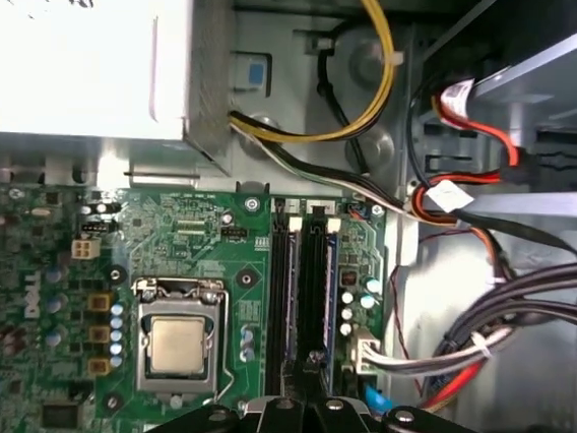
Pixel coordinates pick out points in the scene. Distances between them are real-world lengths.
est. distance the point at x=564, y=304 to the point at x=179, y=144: 16.9 centimeters
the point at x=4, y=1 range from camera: 8.4 centimeters
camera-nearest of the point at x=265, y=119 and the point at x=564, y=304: The point at x=564, y=304
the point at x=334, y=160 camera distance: 24.5 centimeters
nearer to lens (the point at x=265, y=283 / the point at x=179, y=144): The point at x=179, y=144
